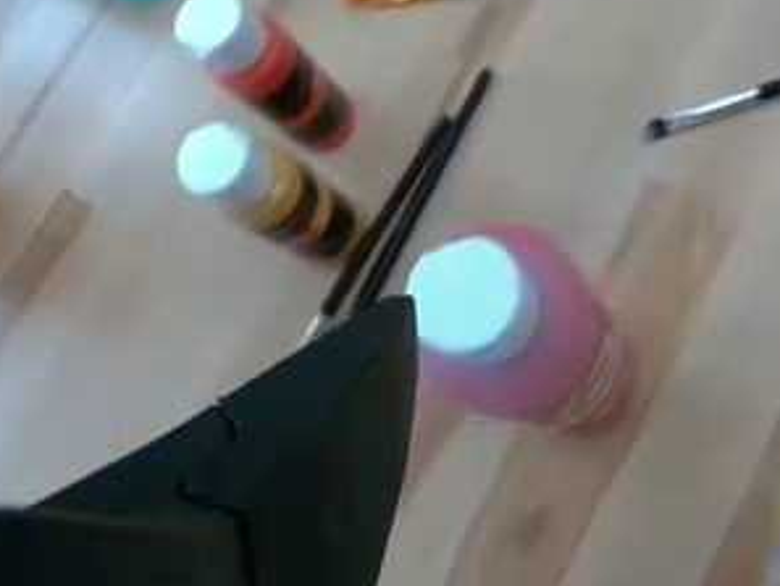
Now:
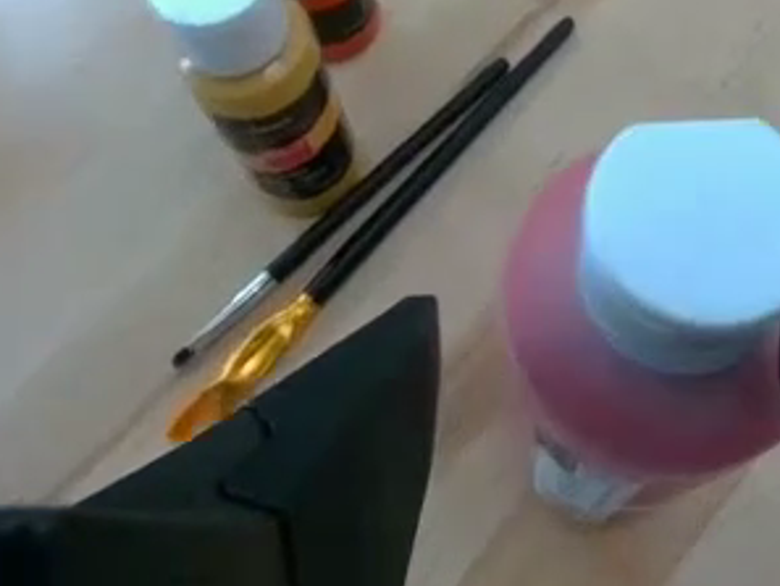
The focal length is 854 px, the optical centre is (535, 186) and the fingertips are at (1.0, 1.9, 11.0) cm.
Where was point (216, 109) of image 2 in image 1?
[249, 227]
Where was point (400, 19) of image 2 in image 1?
[368, 103]
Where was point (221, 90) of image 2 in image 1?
[246, 218]
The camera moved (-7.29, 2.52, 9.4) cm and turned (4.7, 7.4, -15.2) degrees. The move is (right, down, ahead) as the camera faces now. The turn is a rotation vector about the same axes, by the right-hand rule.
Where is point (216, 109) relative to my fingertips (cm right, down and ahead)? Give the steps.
Same point in image 1: (249, 227)
Lens distortion: small
Corrected for the turn = (249, 227) rotated by (-4.7, -7.4, 15.2) degrees = (110, 205)
Disparity in x = 110 − 216 = -106 px
Pixels from centre = 110 − 535 = -425 px
Depth = (focal length × move right − pixels from centre × move ahead) ÷ disparity = (854 × (-7.29) − (-425) × 9.4) ÷ (-106) = (-6225.66 − (-3995)) ÷ (-106) = -2230.66 ÷ (-106) = 21.0 cm
Right of the camera = (x − centre x) × depth ÷ focal length = (216 − 535) × 21.0 ÷ 854 = -7.8 cm
Down from the camera = (y − centre y) × depth ÷ focal length = (109 − 186) × 21.0 ÷ 854 = -1.9 cm
Offset = (right, down, depth) − fingertips = (-7.8, -1.9, 21.0) − (1.0, 1.9, 11.0) = (-8.8, -3.8, 10.0) cm
Would closing now pinch that exact spot? no
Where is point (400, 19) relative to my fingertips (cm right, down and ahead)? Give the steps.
Same point in image 1: (368, 103)
Lens distortion: small
Corrected for the turn = (368, 103) rotated by (-4.7, -7.4, 15.2) degrees = (272, 114)
Disparity in x = 272 − 400 = -128 px
Pixels from centre = 272 − 535 = -263 px
Depth = (focal length × move right − pixels from centre × move ahead) ÷ disparity = (854 × (-7.29) − (-263) × 9.4) ÷ (-128) = (-6225.66 − (-2472.2)) ÷ (-128) = -3753.46 ÷ (-128) = 29.3 cm
Right of the camera = (x − centre x) × depth ÷ focal length = (400 − 535) × 29.3 ÷ 854 = -4.6 cm
Down from the camera = (y − centre y) × depth ÷ focal length = (19 − 186) × 29.3 ÷ 854 = -5.7 cm
Offset = (right, down, depth) − fingertips = (-4.6, -5.7, 29.3) − (1.0, 1.9, 11.0) = (-5.6, -7.6, 18.3) cm
Would closing now pinch that exact spot? no
